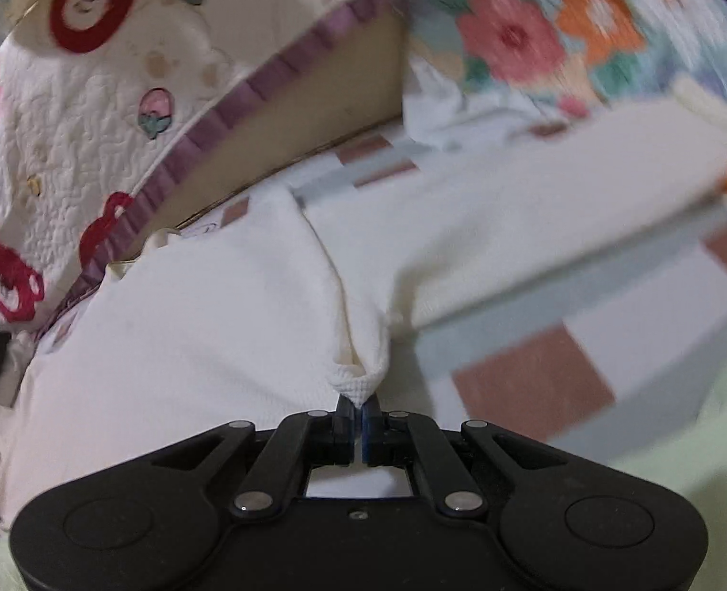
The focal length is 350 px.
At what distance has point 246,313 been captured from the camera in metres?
0.251

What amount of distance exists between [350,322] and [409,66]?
43.1 cm

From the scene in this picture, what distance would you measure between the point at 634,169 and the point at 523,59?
0.296m

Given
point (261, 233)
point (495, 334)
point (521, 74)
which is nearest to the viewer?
point (495, 334)

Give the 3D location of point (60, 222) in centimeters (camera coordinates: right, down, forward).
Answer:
(-55.0, -14.4, 46.5)

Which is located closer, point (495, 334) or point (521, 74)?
point (495, 334)

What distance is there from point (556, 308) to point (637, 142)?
23.0cm

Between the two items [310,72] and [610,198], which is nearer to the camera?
[610,198]

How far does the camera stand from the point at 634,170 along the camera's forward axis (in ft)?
0.756

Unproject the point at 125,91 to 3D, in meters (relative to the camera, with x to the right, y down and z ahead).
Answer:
(-0.357, -0.319, 0.385)

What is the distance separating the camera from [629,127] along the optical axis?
0.827 feet

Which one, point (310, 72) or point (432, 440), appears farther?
point (310, 72)

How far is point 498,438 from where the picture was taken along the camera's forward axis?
0.082m

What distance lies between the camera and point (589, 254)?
0.635 feet

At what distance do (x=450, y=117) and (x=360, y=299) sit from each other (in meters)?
0.326

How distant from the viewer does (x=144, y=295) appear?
0.345 m

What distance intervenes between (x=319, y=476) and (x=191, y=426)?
9.8cm

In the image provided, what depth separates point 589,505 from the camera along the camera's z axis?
47 mm

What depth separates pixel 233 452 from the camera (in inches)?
2.87

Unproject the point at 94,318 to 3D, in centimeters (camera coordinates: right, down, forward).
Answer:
(-35.2, 2.4, 36.9)

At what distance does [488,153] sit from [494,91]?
0.188 m

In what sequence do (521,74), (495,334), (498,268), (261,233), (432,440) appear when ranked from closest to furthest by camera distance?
1. (432,440)
2. (495,334)
3. (498,268)
4. (261,233)
5. (521,74)

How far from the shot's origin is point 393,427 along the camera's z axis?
10.0 cm
